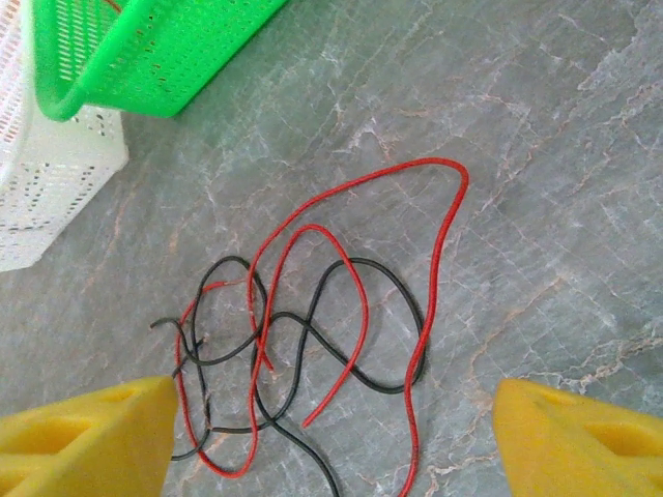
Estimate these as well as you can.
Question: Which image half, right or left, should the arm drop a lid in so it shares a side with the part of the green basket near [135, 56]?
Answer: left

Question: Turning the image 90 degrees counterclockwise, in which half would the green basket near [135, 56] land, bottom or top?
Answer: bottom

